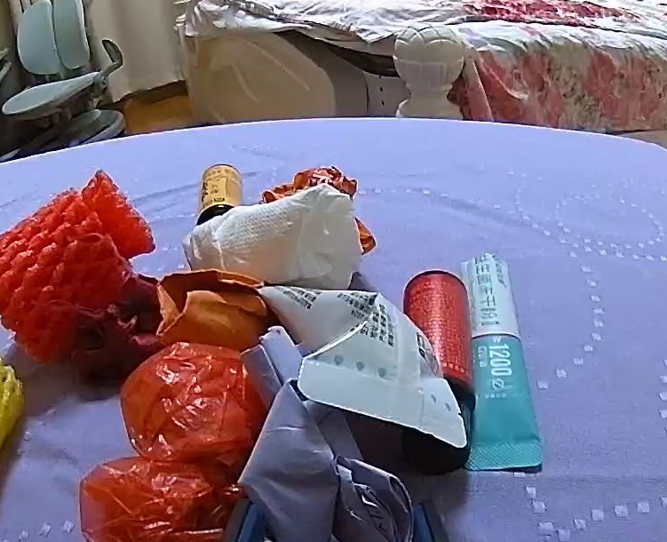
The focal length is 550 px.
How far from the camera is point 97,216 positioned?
0.197 meters

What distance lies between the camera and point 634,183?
0.284m

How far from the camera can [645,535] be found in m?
0.121

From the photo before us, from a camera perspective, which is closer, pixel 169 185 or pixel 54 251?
pixel 54 251

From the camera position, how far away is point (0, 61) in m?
2.044

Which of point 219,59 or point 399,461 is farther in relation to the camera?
point 219,59

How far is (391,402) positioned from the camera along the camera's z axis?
0.119 meters

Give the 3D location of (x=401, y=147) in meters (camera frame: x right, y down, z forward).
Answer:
(0.043, -0.079, 0.342)

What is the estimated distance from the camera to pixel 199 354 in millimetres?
137

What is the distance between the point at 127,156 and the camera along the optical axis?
1.309 feet

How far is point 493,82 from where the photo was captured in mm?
740

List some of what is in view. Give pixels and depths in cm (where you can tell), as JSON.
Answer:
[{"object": "bed", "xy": [515, 23], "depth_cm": 82.2}, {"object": "crumpled lilac bag", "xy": [337, 521], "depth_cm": 11.3}, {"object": "teal sachet", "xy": [502, 361], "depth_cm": 17.2}, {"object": "red can", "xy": [440, 325], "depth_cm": 17.2}, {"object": "red foam net", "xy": [53, 272]}, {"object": "white pouch", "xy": [382, 370], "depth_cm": 12.4}]

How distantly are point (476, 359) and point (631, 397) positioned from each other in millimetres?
56

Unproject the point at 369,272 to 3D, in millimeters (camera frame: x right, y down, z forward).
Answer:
(15, 0, 234)

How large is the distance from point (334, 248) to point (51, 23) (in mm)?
2570

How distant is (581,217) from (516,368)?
12.5cm

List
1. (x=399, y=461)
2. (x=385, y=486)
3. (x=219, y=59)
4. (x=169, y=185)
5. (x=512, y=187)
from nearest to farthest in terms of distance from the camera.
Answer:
(x=385, y=486) < (x=399, y=461) < (x=512, y=187) < (x=169, y=185) < (x=219, y=59)

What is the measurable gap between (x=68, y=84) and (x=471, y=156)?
90.32 inches
